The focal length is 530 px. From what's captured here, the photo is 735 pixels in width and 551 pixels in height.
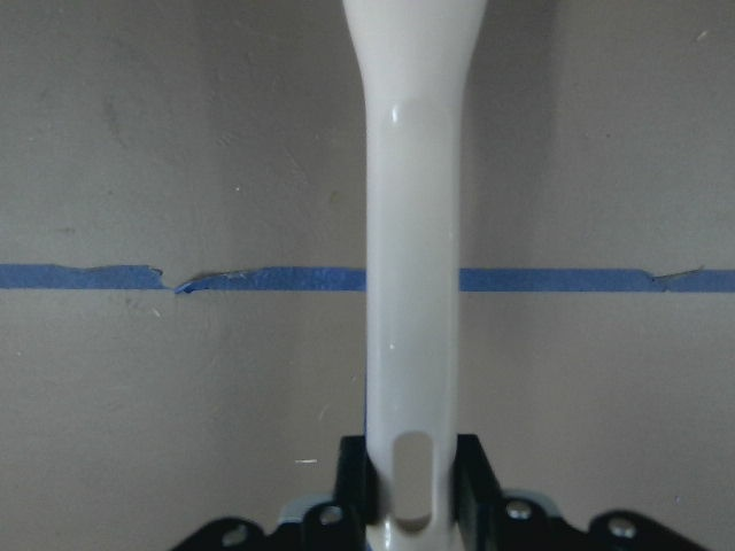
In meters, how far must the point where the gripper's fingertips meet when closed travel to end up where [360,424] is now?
0.077

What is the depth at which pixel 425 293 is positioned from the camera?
14.3 cm

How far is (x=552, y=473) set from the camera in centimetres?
25.0

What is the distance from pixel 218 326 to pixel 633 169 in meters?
0.169

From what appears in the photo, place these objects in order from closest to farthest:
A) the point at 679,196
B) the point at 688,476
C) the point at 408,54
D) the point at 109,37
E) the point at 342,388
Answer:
the point at 408,54 → the point at 109,37 → the point at 679,196 → the point at 342,388 → the point at 688,476

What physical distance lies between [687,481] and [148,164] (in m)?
0.278

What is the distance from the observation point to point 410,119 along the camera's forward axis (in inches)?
5.44

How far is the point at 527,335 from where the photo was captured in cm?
22.0

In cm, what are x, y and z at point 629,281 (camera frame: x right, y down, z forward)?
(10.2, 0.4, 21.2)

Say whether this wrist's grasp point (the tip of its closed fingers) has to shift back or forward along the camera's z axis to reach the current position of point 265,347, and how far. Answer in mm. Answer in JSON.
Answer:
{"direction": "forward", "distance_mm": 57}

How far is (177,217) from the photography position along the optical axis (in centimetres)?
19.5

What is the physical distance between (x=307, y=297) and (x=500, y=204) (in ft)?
0.269

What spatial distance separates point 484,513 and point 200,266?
5.32 inches

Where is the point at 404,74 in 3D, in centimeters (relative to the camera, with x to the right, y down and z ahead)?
(0.8, -5.1, 13.7)

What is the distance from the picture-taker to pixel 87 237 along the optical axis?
0.643 feet

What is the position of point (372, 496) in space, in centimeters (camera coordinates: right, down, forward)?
(0.0, 6.1, 14.4)

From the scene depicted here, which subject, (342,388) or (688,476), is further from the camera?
(688,476)

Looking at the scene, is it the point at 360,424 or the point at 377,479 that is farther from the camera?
the point at 360,424

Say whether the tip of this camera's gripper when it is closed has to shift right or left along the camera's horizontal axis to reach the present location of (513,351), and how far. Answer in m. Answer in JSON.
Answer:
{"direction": "right", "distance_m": 0.048}

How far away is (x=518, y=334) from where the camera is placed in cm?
21.9

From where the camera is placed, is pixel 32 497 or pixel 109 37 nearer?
pixel 109 37

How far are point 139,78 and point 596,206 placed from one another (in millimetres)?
168

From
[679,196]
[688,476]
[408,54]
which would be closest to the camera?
[408,54]

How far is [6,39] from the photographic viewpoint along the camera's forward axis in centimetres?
16.9

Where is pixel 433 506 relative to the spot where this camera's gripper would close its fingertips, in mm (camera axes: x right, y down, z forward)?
(5, 4, -14)

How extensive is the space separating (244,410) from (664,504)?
0.687 ft

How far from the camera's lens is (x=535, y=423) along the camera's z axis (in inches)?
9.36
